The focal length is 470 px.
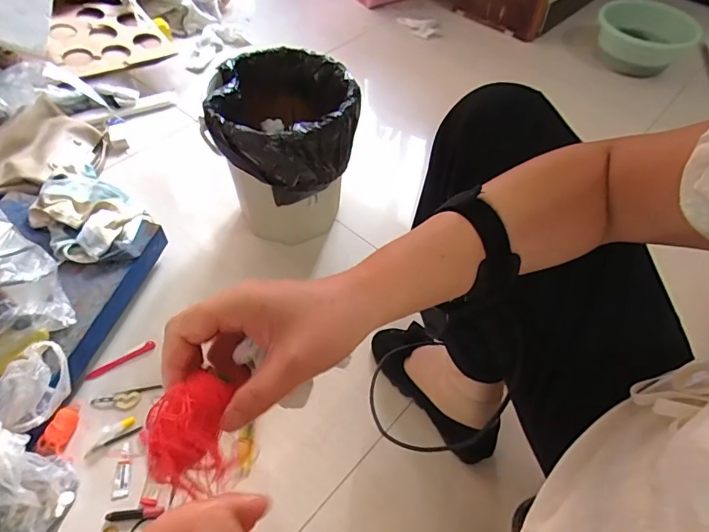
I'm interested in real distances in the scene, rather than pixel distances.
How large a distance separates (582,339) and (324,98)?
590 millimetres

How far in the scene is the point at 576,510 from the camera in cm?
34.4

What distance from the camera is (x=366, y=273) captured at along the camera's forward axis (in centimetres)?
29.4

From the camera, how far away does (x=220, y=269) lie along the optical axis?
85.6cm

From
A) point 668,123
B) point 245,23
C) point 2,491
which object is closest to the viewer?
point 2,491

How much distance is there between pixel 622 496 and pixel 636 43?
1.23 meters

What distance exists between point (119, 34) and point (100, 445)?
0.99 meters

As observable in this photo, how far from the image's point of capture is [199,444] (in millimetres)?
247

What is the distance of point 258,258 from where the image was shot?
87.9 centimetres

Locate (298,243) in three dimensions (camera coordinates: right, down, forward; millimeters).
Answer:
(-107, -42, 907)

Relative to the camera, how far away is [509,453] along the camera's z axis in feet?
2.11

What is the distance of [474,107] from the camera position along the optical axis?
453 mm

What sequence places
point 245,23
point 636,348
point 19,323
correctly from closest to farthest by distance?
point 636,348 < point 19,323 < point 245,23

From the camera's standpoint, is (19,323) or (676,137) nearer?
(676,137)

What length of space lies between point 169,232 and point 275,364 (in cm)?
69.5

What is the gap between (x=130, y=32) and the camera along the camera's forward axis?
1171 millimetres

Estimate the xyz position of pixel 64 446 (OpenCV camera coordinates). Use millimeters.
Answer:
(-406, 251, 658)

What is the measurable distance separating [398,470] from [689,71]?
4.137 ft

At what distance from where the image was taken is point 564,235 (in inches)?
13.39

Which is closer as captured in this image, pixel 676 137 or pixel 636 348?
pixel 676 137

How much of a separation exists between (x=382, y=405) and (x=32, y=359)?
1.556 ft

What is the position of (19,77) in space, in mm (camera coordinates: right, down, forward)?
(-646, -363, 908)

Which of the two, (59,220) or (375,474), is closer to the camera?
(375,474)
